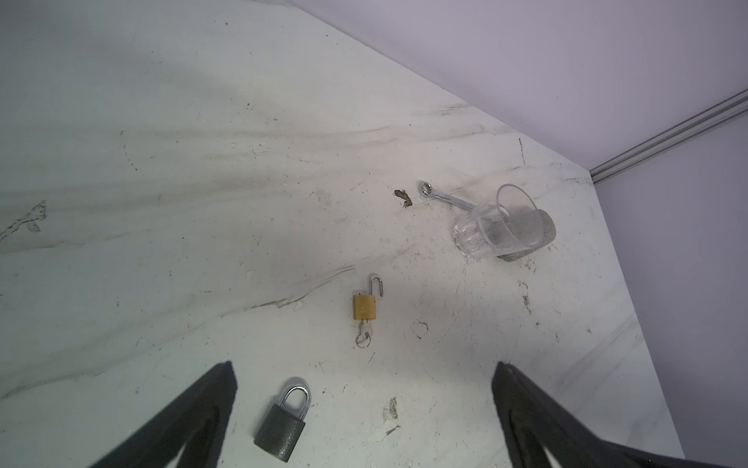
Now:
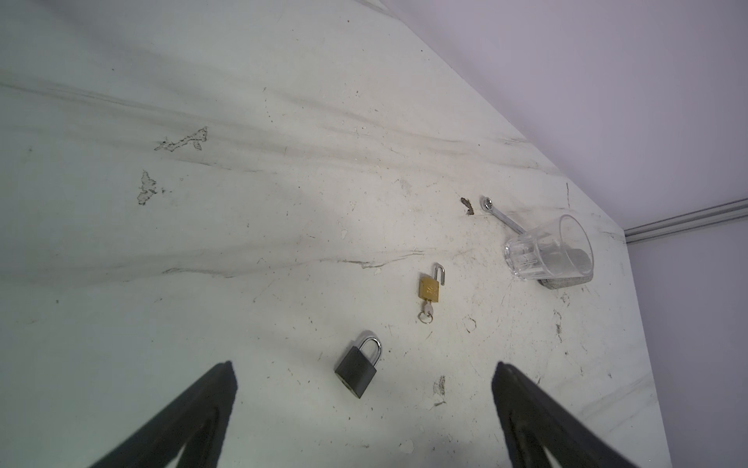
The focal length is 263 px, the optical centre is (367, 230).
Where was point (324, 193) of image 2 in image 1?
[218, 235]
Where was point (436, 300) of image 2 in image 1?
[374, 316]
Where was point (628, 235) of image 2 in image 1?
[594, 175]
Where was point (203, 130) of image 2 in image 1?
[40, 206]
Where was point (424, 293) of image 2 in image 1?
[359, 314]
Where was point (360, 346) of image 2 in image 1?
[283, 401]
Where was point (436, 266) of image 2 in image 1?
[371, 277]
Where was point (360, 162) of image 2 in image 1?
[262, 185]
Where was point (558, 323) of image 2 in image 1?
[524, 294]
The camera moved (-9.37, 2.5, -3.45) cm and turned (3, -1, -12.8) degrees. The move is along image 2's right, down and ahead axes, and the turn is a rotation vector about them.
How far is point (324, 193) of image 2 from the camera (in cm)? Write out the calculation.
Match in image 1: (218, 235)
Lens distortion: small
Corrected for the turn = (218, 235) rotated by (-3, 1, 12.8) degrees = (225, 216)
Parallax in x = 225 - 324 = -99 px
Pixels from centre = 225 - 367 = -142 px
Depth = (focal length * move right - pixels from centre * move ahead) / parallax = (263 * (-9.37) - (-142) * (-3.45)) / (-99) = (-2464.31 - 489.9) / (-99) = -2954.21 / (-99) = 29.8 cm
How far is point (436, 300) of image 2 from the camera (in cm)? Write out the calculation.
Match in image 1: (374, 316)
Lens distortion: small
Corrected for the turn = (374, 316) rotated by (-3, 1, 12.8) degrees = (358, 331)
Parallax in x = 358 - 436 = -78 px
Pixels from centre = 358 - 367 = -9 px
Depth = (focal length * move right - pixels from centre * move ahead) / parallax = (263 * (-9.37) - (-9) * (-3.45)) / (-78) = (-2464.31 - 31.05) / (-78) = -2495.36 / (-78) = 32.0 cm
